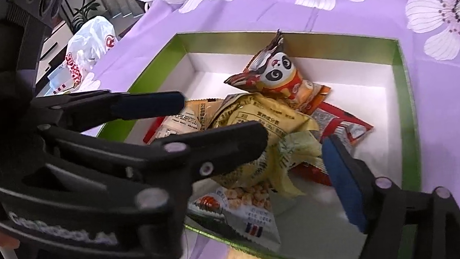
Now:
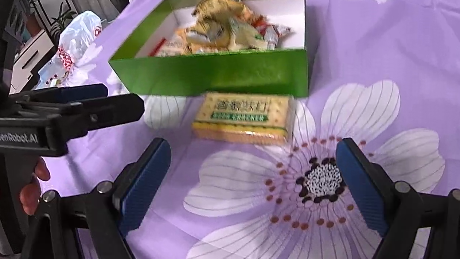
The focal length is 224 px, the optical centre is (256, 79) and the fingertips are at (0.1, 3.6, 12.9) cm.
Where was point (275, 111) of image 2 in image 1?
out of view
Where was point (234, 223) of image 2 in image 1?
out of view
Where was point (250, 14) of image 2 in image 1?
[308, 90]
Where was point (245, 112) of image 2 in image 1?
out of view
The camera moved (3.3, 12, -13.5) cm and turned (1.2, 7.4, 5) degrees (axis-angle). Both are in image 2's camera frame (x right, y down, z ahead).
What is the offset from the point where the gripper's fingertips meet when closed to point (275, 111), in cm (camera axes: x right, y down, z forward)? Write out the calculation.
Match in image 1: out of view, so can't triangulate
Depth by eye ≈ 22.8 cm
Right of the camera = (x - centre x) * depth / focal length = (275 - 256) * 22.8 / 224 = 1.9 cm
Down from the camera = (y - centre y) * depth / focal length = (111 - 79) * 22.8 / 224 = 3.3 cm
From the fingertips = (right, down, depth) - fingertips = (1.9, 3.3, 22.8) - (0.1, 3.6, 12.9) = (1.8, -0.3, 9.9) cm
Between the fingers? no
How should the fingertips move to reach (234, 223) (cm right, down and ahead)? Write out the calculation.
Match in image 1: out of view, so can't triangulate
Depth by eye ≈ 16.1 cm
Right of the camera ≈ -1.8 cm
Down from the camera ≈ 12.2 cm
From the fingertips = (right, down, depth) - fingertips = (-1.8, 12.2, 16.1) - (0.1, 3.6, 12.9) = (-1.9, 8.6, 3.2) cm
Between the fingers? no
